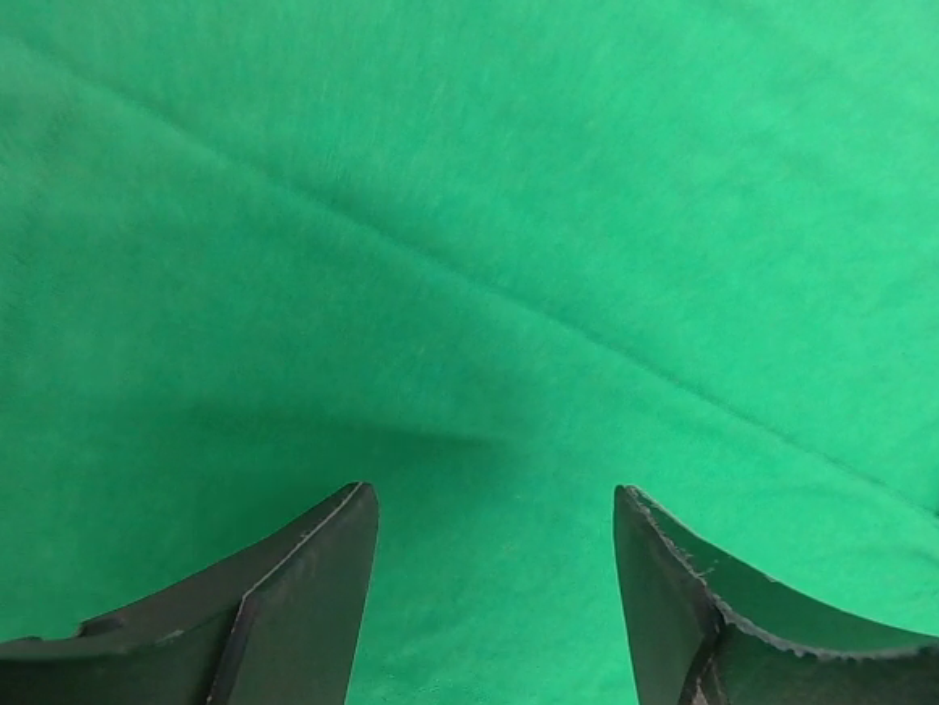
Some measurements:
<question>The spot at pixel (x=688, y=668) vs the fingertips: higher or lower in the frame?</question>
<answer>lower</answer>
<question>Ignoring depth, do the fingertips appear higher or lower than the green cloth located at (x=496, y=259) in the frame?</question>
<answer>lower</answer>
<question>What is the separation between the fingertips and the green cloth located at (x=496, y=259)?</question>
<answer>6 cm</answer>
